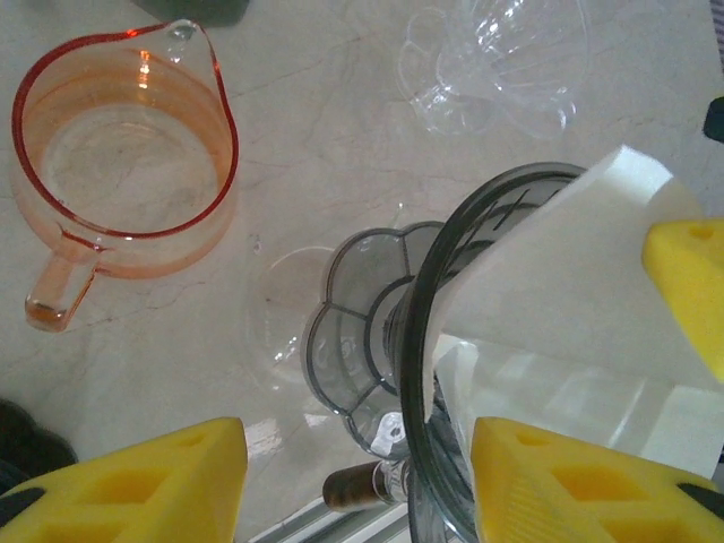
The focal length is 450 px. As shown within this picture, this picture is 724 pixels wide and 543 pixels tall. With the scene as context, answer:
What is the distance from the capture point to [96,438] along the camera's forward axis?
228 millimetres

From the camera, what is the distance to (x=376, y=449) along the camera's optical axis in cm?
17.0

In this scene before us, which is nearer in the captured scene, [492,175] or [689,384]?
[689,384]

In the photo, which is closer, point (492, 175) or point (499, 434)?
point (499, 434)

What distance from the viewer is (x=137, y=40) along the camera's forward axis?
164 millimetres

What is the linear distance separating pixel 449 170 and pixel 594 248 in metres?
0.216

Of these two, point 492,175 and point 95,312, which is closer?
point 95,312

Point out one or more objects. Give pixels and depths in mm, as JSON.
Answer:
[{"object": "smoky dripper", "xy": [362, 341], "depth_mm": 170}, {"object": "orange jug", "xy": [119, 170], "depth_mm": 235}]

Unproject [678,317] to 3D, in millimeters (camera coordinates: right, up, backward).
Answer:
(85, -12, -116)

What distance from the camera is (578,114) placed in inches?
15.78

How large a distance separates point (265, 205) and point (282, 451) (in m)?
0.151

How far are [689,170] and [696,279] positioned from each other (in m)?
0.485

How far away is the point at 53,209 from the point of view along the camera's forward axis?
0.150 metres

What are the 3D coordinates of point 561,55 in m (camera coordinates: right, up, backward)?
(0.184, 0.194, -0.392)

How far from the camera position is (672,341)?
0.133 m

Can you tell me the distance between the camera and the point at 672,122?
46.9cm

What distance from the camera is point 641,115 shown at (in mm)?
445

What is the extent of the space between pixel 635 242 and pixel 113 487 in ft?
0.452
